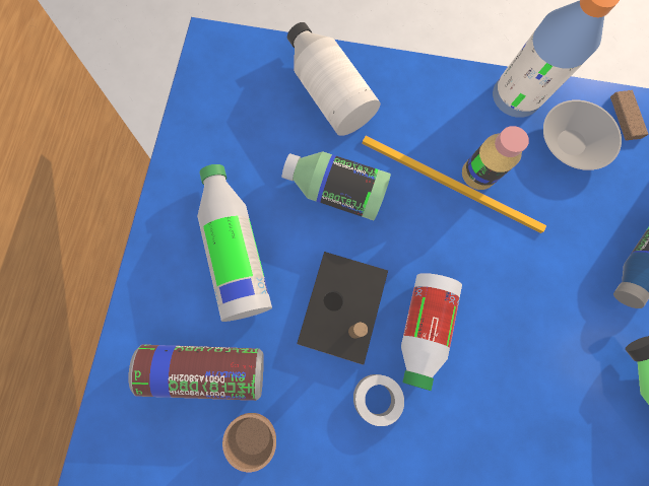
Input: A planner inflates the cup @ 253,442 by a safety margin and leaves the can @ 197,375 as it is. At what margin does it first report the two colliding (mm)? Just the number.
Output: 12
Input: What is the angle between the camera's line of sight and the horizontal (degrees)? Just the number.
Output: 75
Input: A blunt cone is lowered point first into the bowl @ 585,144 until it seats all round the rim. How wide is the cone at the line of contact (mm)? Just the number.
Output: 91
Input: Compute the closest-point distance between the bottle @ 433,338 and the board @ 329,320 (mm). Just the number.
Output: 32
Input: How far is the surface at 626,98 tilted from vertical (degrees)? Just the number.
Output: 89
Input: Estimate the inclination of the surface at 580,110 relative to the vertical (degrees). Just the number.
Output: 52
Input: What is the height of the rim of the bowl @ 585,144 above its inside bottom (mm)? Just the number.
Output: 21
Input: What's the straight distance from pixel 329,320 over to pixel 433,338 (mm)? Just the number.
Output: 111
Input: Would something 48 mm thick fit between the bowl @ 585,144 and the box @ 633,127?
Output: No.
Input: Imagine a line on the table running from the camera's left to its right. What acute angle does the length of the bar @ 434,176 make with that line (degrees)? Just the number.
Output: 28
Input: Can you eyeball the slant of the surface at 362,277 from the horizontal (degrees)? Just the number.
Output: 0
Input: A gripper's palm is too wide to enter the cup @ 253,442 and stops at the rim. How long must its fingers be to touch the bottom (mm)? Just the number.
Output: 39
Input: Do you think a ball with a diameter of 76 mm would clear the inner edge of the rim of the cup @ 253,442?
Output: No.
